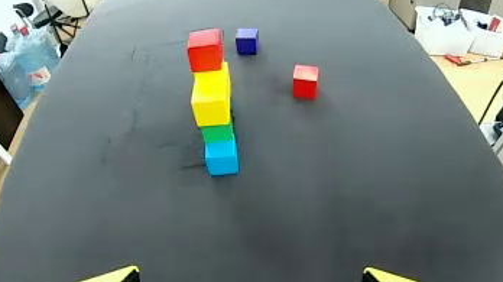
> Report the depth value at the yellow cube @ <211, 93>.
around 268mm
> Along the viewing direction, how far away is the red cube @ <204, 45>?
around 265mm
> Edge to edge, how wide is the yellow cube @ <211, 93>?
around 34mm
